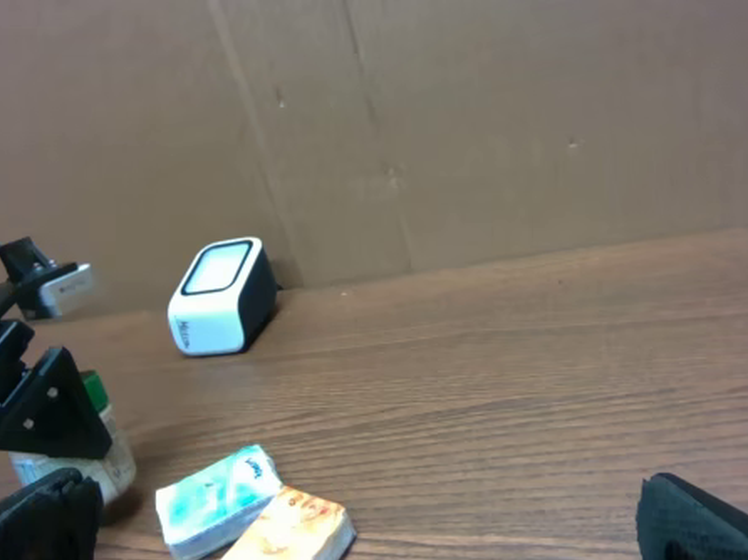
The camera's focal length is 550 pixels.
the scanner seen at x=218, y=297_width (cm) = 12
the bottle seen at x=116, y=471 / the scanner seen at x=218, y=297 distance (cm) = 24
